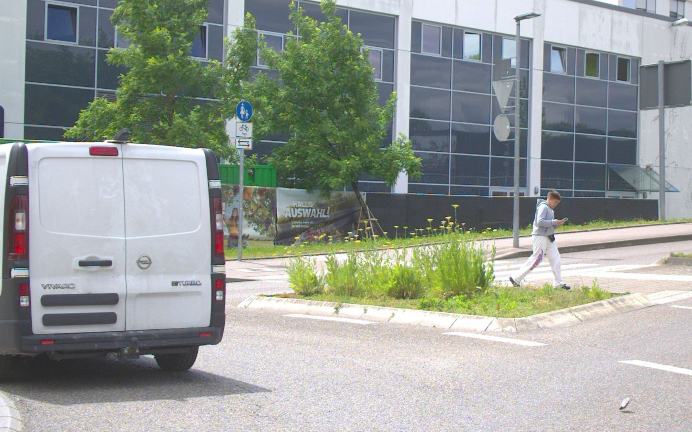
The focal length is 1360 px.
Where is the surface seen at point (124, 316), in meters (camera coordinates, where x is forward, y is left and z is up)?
(10.40, 1.69, -0.76)

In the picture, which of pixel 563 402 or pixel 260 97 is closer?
pixel 563 402

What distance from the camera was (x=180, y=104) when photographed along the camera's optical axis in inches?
1321

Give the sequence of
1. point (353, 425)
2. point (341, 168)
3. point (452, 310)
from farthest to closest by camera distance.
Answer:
point (341, 168) → point (452, 310) → point (353, 425)

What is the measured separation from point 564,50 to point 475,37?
5644mm

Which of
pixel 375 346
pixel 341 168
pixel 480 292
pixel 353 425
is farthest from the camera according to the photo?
pixel 341 168

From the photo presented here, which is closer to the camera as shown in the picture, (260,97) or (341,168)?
(260,97)

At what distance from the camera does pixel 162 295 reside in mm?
10547

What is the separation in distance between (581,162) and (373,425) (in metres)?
48.6

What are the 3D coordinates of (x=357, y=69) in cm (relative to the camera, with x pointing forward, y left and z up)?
(3693, -30, 398)

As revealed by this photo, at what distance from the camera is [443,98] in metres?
50.7

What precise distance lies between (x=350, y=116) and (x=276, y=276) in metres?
14.8

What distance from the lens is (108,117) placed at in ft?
110

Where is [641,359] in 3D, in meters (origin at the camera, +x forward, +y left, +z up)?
(13.26, -2.89, -1.39)

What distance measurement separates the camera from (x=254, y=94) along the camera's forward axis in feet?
110

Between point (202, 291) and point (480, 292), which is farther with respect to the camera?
point (480, 292)

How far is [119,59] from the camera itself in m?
32.4

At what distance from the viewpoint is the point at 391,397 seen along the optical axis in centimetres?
1057

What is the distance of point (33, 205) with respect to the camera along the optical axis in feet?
33.1

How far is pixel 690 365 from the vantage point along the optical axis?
12746 mm

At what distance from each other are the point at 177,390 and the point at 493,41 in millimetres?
42777

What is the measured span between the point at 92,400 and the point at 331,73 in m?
28.0

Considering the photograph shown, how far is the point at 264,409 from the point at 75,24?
3071cm
